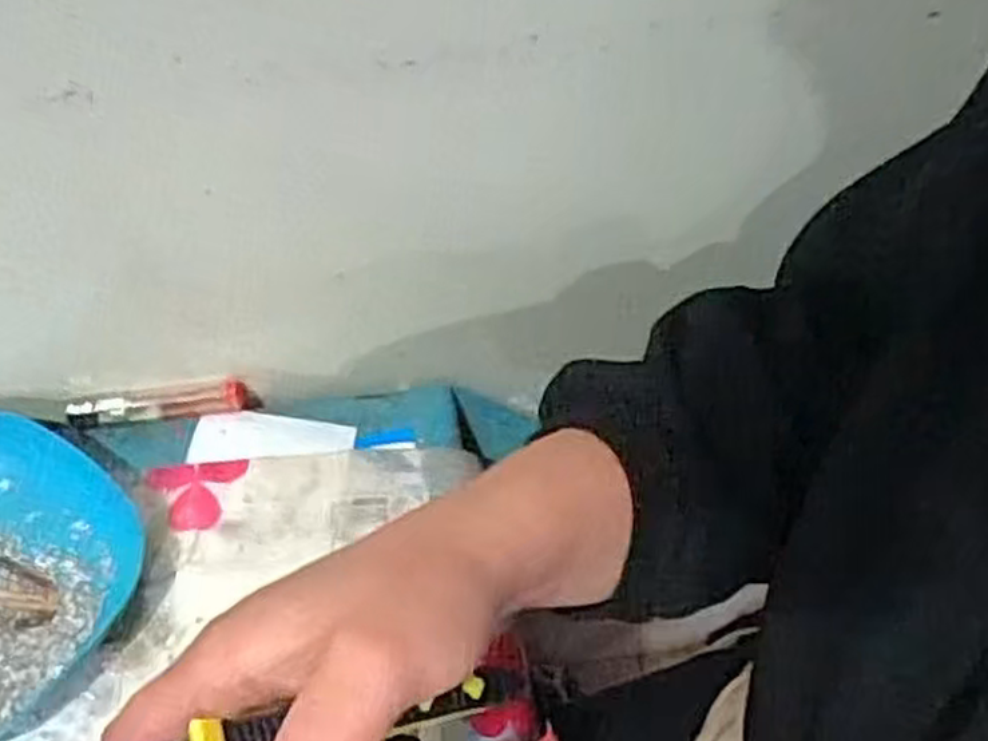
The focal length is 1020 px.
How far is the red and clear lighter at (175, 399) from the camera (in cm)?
50.0
